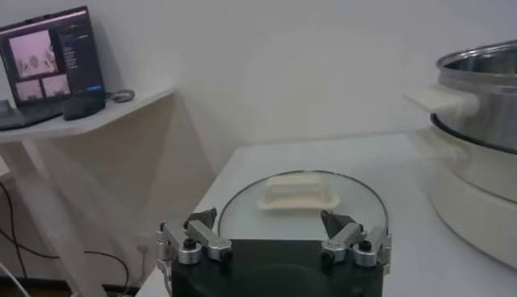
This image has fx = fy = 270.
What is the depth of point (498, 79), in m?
0.250
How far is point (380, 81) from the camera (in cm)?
64.9
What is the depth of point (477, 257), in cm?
31.8
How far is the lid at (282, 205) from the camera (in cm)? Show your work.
Actual size ≈ 28.2 cm
Endpoints: (226, 205), (384, 205)
Size in pixels = 384 − 226 = 158 px
Depth = focal length × actual size ÷ size in pixels = 270 × 28.2 ÷ 158 = 48.2 cm
